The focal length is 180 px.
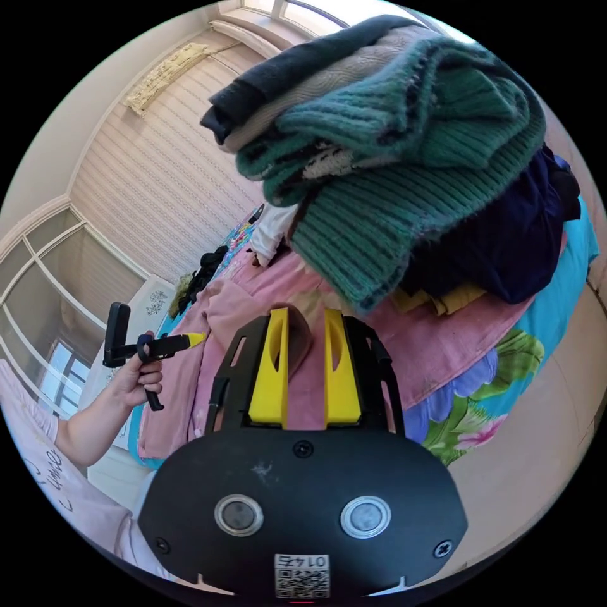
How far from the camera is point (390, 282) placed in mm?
94

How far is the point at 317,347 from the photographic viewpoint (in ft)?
0.709
